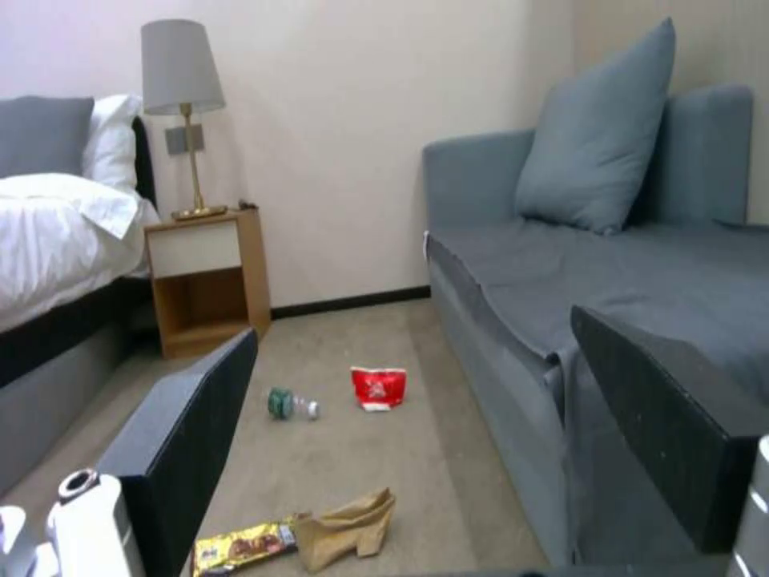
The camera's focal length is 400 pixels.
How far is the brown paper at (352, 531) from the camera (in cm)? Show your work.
True span: about 16.8 cm
Edges: (299, 551), (390, 517)
Span in pixels = sqrt((390 - 299)^2 + (551 - 517)^2) = 97 px
Depth = focal length * true span / span in pixels = 400 * 16.8 / 97 = 69.3 cm
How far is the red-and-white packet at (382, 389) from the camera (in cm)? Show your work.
True span: about 14.7 cm
Edges: (354, 389), (404, 389)
Span in pixels = 404 - 354 = 50 px
Depth = focal length * true span / span in pixels = 400 * 14.7 / 50 = 117.6 cm
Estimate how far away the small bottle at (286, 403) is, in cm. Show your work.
True span: about 14.8 cm
Edges: (267, 403), (318, 404)
Span in pixels = sqrt((318 - 267)^2 + (404 - 403)^2) = 51 px
Depth = focal length * true span / span in pixels = 400 * 14.8 / 51 = 116.1 cm
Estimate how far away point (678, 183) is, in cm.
112.5
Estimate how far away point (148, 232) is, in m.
1.60
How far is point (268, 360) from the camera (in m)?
1.57
